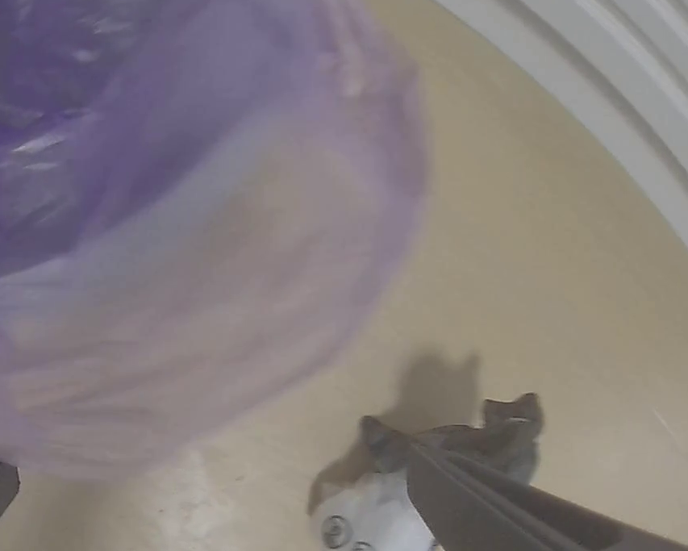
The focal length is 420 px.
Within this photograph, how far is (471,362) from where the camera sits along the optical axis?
40.9cm

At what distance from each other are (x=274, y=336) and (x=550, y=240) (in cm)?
33.4

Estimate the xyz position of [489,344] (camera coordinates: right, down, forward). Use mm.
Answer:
(143, 67, 420)

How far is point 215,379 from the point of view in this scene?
0.316m

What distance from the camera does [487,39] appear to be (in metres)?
0.520

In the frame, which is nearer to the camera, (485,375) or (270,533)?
(270,533)

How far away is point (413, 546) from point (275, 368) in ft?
0.555

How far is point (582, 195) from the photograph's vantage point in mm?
520

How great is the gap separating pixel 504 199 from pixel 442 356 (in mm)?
188

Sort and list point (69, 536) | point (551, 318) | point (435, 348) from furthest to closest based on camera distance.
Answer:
1. point (551, 318)
2. point (435, 348)
3. point (69, 536)

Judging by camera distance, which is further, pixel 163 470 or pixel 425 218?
pixel 425 218

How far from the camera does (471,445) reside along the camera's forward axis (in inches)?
11.47

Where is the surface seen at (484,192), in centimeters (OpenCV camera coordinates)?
(15.3, -8.6, 45.7)

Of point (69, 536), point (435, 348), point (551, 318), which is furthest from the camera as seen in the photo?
point (551, 318)

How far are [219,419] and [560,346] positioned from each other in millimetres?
363

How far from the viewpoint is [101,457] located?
10.52 inches

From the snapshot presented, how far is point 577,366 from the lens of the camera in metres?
0.462

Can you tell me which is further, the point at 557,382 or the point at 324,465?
the point at 557,382

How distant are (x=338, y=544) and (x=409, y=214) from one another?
28.6cm

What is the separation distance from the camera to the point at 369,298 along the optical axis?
0.380 meters

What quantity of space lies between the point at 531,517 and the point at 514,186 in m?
0.460

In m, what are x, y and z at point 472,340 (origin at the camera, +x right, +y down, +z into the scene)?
(0.124, 0.061, 0.414)

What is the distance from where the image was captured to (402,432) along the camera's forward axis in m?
0.369
